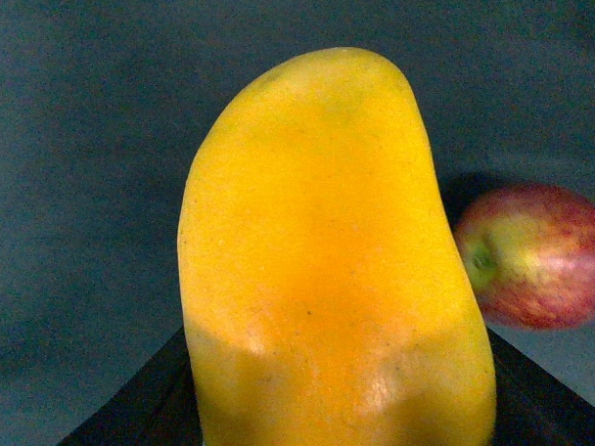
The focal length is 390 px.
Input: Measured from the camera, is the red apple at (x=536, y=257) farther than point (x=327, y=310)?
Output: Yep.
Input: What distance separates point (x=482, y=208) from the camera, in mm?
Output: It's about 195 millimeters away.
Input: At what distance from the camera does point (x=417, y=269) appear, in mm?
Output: 69 millimeters, roughly.
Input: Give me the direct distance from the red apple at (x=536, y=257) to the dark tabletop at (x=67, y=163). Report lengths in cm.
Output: Roughly 28.7 centimeters in a straight line.
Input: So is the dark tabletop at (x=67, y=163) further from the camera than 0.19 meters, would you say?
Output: Yep.
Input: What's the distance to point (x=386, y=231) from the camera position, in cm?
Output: Approximately 6.9 centimeters.
